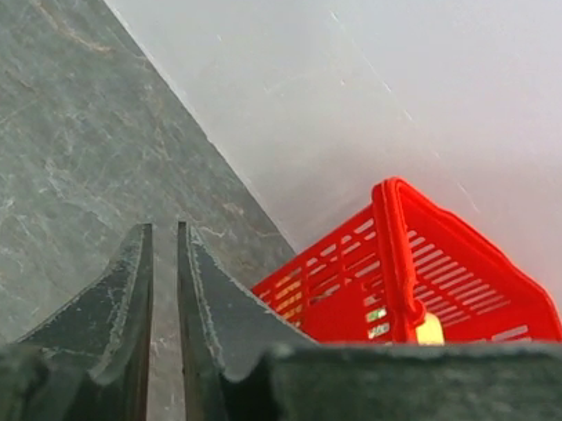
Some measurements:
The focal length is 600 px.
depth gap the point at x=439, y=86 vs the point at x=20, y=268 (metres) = 0.194
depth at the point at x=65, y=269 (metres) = 0.551
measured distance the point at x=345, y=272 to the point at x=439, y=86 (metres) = 0.257
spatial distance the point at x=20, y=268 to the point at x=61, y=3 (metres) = 0.376
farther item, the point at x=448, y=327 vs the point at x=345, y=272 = point at x=448, y=327
